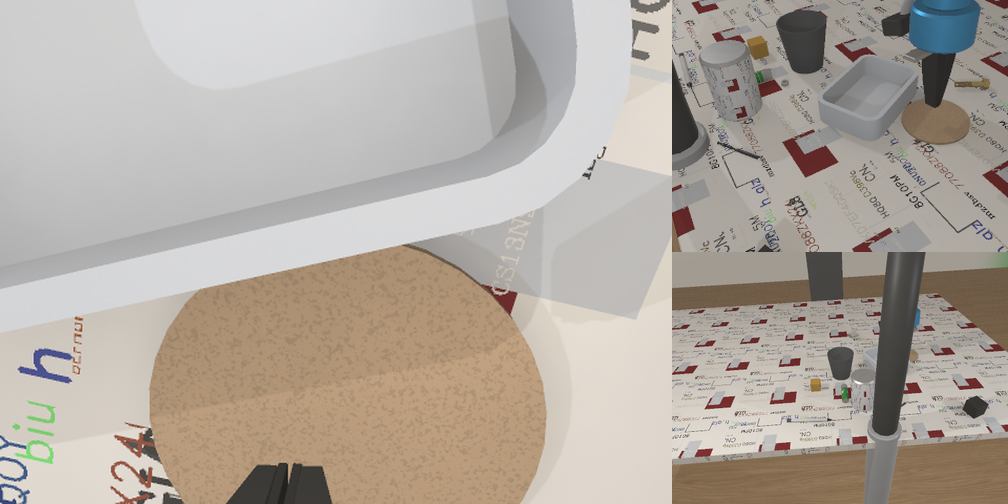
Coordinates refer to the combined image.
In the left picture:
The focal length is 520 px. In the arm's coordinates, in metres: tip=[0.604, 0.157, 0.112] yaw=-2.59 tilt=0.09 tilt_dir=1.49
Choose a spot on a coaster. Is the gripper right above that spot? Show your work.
Coaster: pixel (357, 402)
Where the gripper would land: (313, 417)
Offset right in the image ≈ 0.011 m
Offset up in the image ≈ 0.005 m
Image right, in the arm's axes = (cos(yaw), sin(yaw)) = (cos(-2.59), sin(-2.59)) = (-0.852, -0.524)
Image up, in the arm's axes = (-sin(yaw), cos(yaw)) = (0.524, -0.852)
Move = offset right * image right + offset up * image up = 0.011 * (-0.852, -0.524) + 0.005 * (0.524, -0.852) = (-0.007, -0.010) m
New position = tip + move = (0.604, 0.157) + (-0.007, -0.010) = (0.597, 0.147) m
Distance to move = sqrt((-0.007)^2 + (-0.010)^2) = 0.012 m
Lined up (within 0.02 m)? 0.012 < 0.02, so yes
